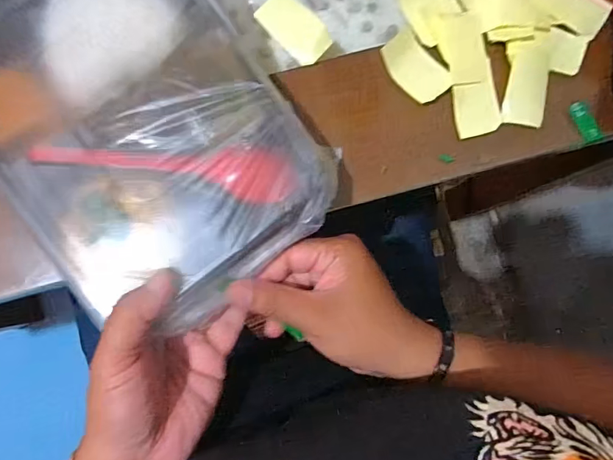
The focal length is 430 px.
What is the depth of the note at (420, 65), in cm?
30.8
